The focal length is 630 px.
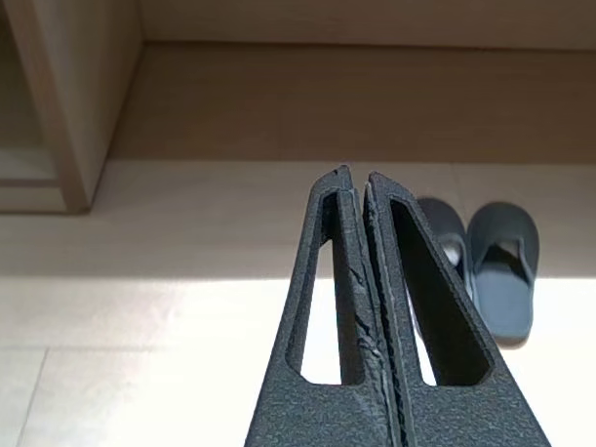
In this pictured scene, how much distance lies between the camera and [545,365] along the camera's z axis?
84.2cm

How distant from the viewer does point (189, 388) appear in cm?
81.2

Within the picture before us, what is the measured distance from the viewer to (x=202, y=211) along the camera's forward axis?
1.03m

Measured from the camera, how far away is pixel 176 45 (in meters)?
1.36

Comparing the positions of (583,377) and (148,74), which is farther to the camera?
(148,74)

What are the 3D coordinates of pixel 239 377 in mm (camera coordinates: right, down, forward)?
(-76, 199, 824)

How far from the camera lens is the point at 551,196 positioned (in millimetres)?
1063

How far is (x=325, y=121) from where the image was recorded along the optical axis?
3.912 feet

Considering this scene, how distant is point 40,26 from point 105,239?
0.34 meters

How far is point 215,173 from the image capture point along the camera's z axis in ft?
3.58

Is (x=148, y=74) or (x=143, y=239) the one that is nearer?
(x=143, y=239)

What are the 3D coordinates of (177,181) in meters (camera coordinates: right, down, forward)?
(-0.205, -0.073, 1.075)

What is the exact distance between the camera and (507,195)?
1.07m

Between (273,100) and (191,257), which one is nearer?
(191,257)

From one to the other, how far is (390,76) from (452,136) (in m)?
0.21

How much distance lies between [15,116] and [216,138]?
0.34 m

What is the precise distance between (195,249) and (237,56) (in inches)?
21.36

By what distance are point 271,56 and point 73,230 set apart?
58.9cm

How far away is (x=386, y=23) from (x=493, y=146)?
38.4cm

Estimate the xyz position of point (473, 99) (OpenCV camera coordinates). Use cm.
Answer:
(35.3, -25.1, 125.2)

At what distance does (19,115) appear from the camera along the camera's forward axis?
107.1 centimetres
